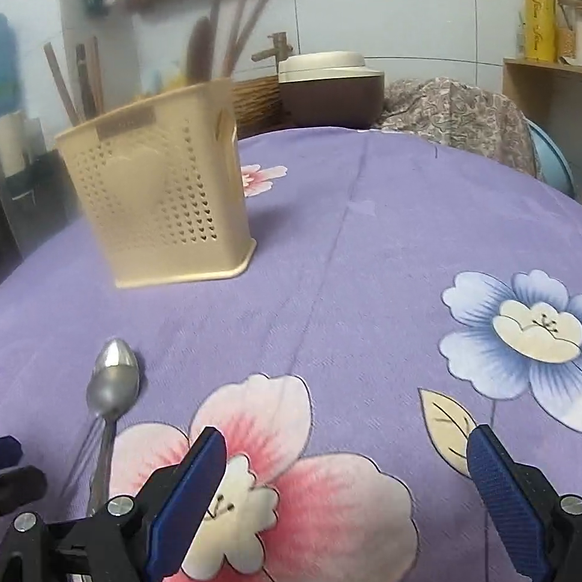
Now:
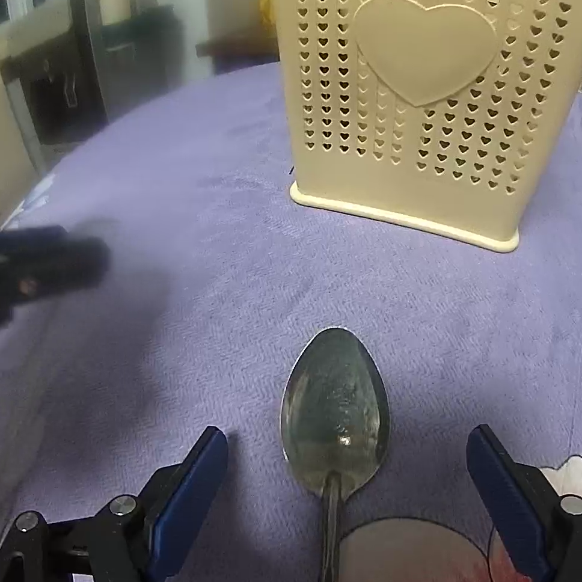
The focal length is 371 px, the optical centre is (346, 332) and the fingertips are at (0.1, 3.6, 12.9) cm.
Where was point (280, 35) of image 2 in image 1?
[78, 195]
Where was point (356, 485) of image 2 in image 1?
[120, 412]
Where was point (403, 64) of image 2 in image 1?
[132, 192]
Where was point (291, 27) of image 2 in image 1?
[81, 189]
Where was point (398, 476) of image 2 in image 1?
[143, 404]
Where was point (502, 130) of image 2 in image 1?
[192, 205]
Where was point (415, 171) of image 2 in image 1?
[165, 248]
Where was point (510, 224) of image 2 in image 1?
[235, 257]
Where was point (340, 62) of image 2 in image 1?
[107, 201]
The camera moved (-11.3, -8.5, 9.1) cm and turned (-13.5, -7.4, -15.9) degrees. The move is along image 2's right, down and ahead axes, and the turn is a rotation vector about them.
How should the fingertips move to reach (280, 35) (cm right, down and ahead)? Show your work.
Match in image 1: (78, 195)
Lens distortion: too large to triangulate
Depth ≈ 12.2 cm
Right of the camera ≈ -2.9 cm
Down from the camera ≈ -13.0 cm
From the fingertips = (right, down, depth) - fingertips = (-2.9, -13.0, 12.2) - (0.1, 3.6, 12.9) = (-3.0, -16.6, -0.7) cm
Between the fingers? no
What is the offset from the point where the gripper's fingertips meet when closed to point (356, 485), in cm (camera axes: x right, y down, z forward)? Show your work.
Match in image 1: (120, 412)
Lens distortion: significant, but it mostly cancels in the depth
Without the rotation = (120, 412) rotated by (13.5, 7.4, 15.9) degrees = (181, 268)
Disparity in y = 268 - 485 = -217 px
Pixels from centre = 268 - 332 = -64 px
Depth = (focal length · move down - pixels from centre · move ahead) / disparity = (371 · (-8.5) - (-64) · 9.1) / (-217) = (-3153.5 - (-582.4)) / (-217) = -2571.1 / (-217) = 11.8 cm
Right of the camera ≈ 0.4 cm
Down from the camera ≈ 5.2 cm
From the fingertips = (right, down, depth) - fingertips = (0.4, 5.2, 11.8) - (0.1, 3.6, 12.9) = (0.3, 1.6, -1.1) cm
Between the fingers? maybe
